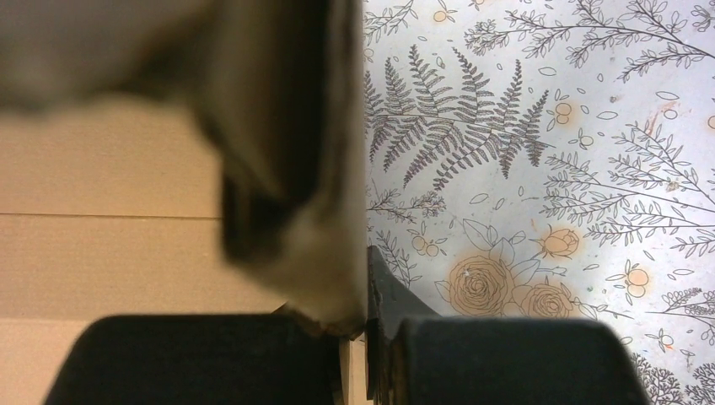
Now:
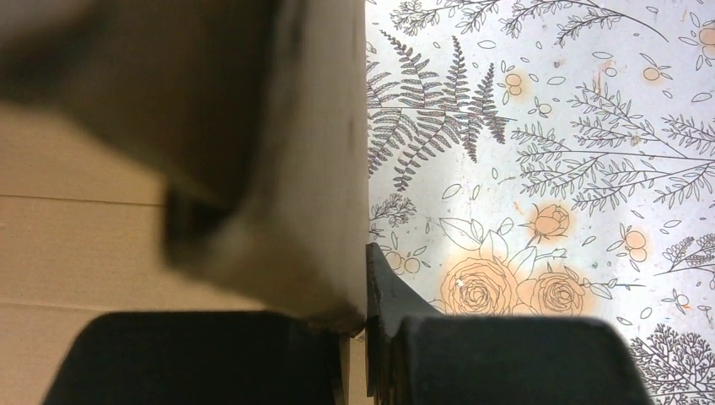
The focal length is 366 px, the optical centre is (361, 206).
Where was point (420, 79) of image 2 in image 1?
[476, 97]
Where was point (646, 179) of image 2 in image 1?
[670, 225]
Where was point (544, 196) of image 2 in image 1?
[560, 219]
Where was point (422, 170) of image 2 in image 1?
[459, 177]
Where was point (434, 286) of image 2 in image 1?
[445, 270]
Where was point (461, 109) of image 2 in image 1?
[506, 129]
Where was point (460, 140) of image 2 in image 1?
[498, 157]
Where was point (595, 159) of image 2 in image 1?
[623, 196]
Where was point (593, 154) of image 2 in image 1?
[621, 192]
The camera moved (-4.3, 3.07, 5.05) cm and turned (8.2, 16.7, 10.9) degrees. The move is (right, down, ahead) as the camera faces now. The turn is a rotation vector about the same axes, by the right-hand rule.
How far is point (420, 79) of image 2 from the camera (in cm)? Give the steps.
In image 1: (476, 97)
Lens distortion: small
With the camera's turn undone = (476, 97) rotated by (-8.2, -16.7, -10.9) degrees = (348, 147)
Parallax in x = 348 - 420 = -72 px
Pixels from centre = 348 - 361 = -13 px
Depth = (focal length · move right - pixels from centre · move ahead) / parallax = (366 · (-4.3) - (-13) · 5.05) / (-72) = (-1573.8 - (-65.65)) / (-72) = -1508.15 / (-72) = 20.9 cm
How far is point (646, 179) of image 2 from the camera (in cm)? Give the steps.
In image 1: (670, 225)
Lens distortion: small
With the camera's turn undone = (670, 225) rotated by (-8.2, -16.7, -10.9) degrees = (524, 230)
Parallax in x = 524 - 646 = -122 px
Pixels from centre = 524 - 361 = 163 px
Depth = (focal length · move right - pixels from centre · move ahead) / parallax = (366 · (-4.3) - 163 · 5.05) / (-122) = (-1573.8 - 823.15) / (-122) = -2396.95 / (-122) = 19.6 cm
